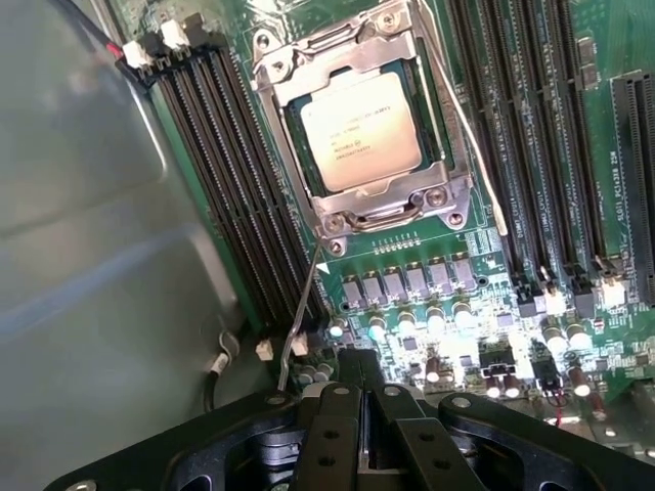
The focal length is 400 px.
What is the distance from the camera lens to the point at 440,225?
0.583ft

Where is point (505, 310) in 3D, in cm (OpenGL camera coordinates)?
(8.2, -2.8, -18.6)

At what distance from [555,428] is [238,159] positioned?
15.6cm

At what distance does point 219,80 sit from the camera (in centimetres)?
17.8

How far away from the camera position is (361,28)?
0.153 metres

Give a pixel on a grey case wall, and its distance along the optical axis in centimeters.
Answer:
(92, 257), 14.7 centimeters

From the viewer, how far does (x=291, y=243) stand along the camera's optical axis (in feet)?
0.646

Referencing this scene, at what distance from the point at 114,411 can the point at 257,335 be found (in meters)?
0.084

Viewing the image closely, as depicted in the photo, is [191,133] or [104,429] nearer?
[104,429]

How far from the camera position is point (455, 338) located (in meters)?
0.197

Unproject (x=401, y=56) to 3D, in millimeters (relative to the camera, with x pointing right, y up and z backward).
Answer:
(28, 73, -151)

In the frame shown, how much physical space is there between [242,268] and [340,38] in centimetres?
11.7

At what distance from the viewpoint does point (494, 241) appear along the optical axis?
0.174 m

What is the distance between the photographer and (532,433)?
0.287 ft

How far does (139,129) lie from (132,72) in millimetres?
24

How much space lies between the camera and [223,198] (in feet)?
0.652

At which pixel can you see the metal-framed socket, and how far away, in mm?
(298, 63), 163 mm

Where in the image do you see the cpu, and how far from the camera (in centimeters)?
(360,129), 16.4 centimeters

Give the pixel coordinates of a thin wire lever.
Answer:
(289, 343)

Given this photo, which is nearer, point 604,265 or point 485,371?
point 604,265

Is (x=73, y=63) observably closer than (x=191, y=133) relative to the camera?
Yes
